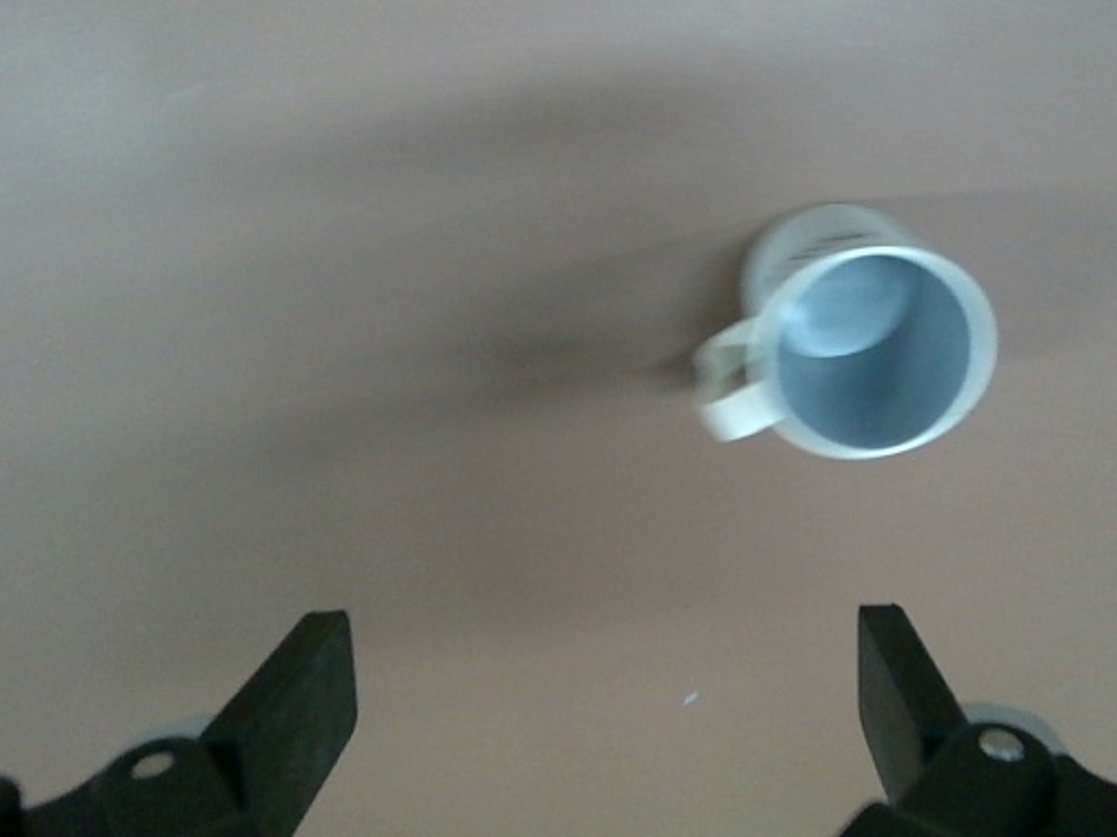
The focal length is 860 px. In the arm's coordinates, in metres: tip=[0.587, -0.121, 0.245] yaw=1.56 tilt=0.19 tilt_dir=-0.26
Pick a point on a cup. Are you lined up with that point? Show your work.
Cup: pixel (860, 354)
Spot straight below the gripper: (661, 274)
Offset right in the picture ≈ 0.093 m
Offset up in the picture ≈ -0.035 m
Picture right, in the arm's axes = (cos(yaw), sin(yaw)) = (cos(1.56), sin(1.56)) = (0.011, 1.000)
Picture up, in the arm's axes = (-sin(yaw), cos(yaw)) = (-1.000, 0.011)
Move = offset right × picture right + offset up × picture up = 0.093 × (0.011, 1.000) + (-0.035) × (-1.000, 0.011) = (0.036, 0.093) m
New position = tip + move = (0.587, -0.121) + (0.036, 0.093) = (0.623, -0.028) m
Length of the move = √(0.036² + 0.093²) = 0.100 m
Lined up (within 0.02 m)? 0.100 ≥ 0.02, so no
